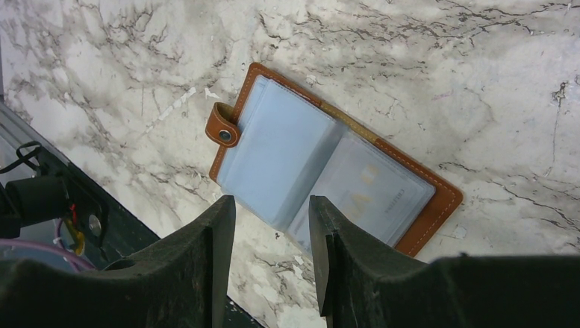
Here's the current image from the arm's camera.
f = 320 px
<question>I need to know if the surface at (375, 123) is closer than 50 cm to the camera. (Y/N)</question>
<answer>Y.</answer>
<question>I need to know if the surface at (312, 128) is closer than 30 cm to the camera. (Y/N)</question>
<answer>Y.</answer>
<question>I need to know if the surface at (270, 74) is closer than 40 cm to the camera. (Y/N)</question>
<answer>Y.</answer>
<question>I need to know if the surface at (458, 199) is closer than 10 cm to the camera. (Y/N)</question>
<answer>N.</answer>
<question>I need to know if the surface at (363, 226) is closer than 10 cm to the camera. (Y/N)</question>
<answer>N.</answer>
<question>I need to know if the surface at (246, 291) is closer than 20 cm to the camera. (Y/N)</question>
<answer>N.</answer>
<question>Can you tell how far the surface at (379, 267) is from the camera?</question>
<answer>Roughly 6.7 cm.</answer>
